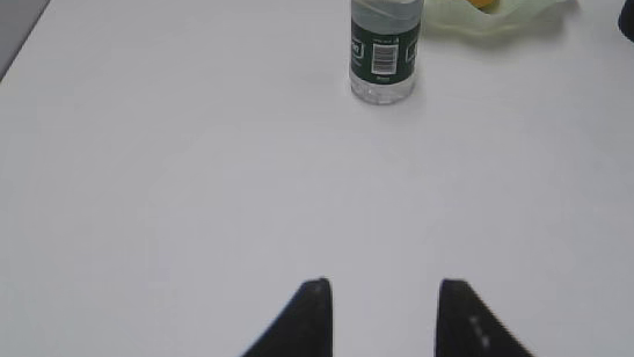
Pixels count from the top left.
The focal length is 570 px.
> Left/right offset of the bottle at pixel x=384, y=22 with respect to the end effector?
Maybe 0.006 m to the right.
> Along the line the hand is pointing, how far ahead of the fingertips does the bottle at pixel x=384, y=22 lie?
Around 0.357 m to go.
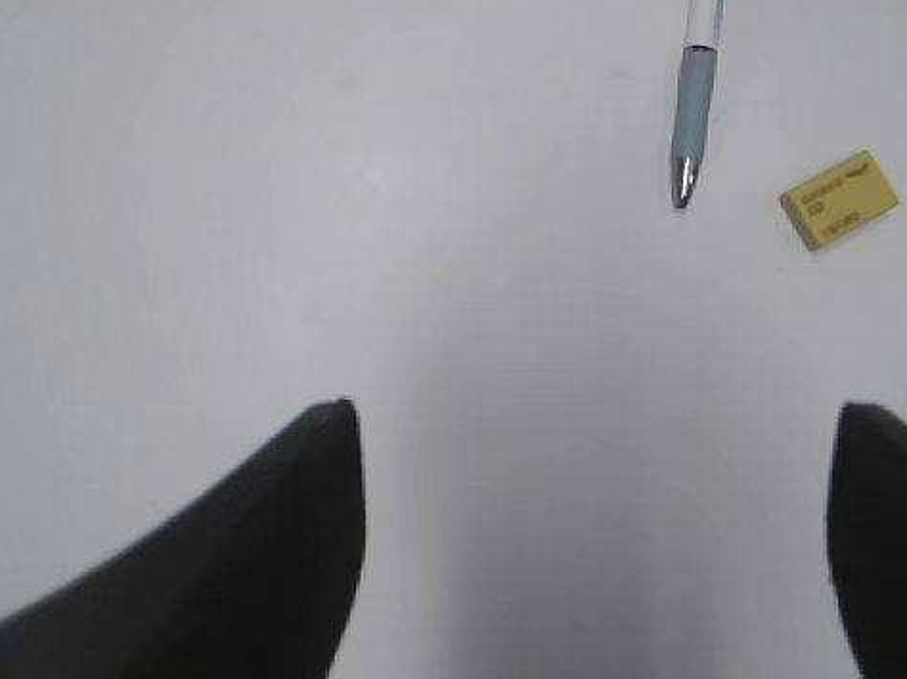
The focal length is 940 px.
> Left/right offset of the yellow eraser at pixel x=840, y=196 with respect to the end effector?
Maybe 0.082 m to the right.
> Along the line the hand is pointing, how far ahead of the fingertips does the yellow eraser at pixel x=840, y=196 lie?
Around 0.185 m to go.
